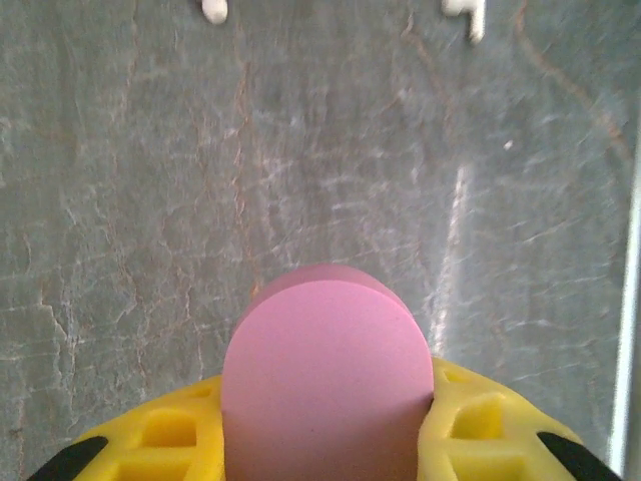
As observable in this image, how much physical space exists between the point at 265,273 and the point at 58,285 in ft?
0.310

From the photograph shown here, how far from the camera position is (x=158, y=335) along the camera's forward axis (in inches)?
7.14

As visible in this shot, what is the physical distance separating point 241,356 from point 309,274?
2.1 centimetres

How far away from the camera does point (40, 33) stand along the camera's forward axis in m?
0.191

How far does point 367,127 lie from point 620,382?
18.7 centimetres

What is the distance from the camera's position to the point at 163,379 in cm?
17.9

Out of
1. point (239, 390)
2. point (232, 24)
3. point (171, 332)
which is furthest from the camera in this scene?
point (232, 24)

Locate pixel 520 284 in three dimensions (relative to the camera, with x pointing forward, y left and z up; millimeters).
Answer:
(204, -106, -22)

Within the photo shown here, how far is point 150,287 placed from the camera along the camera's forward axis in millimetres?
183

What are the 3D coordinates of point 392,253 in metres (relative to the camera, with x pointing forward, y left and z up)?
(0.198, -0.038, -0.006)

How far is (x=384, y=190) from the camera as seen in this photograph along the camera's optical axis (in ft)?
0.660

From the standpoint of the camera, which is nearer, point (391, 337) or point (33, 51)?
point (391, 337)

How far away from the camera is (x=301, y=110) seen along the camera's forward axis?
201 mm

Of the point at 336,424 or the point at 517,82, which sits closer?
the point at 336,424

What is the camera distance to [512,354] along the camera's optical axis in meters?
0.199

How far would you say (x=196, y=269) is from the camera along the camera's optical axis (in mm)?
187

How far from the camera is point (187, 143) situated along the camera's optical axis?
0.632ft

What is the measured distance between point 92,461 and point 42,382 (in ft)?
0.489

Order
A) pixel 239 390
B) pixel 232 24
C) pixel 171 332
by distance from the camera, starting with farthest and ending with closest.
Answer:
1. pixel 232 24
2. pixel 171 332
3. pixel 239 390

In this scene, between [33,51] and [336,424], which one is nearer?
[336,424]

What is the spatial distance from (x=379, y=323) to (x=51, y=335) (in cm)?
16.9

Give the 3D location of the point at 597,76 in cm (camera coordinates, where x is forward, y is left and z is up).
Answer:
(22.3, -16.1, 9.4)

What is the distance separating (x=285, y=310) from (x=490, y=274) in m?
0.162
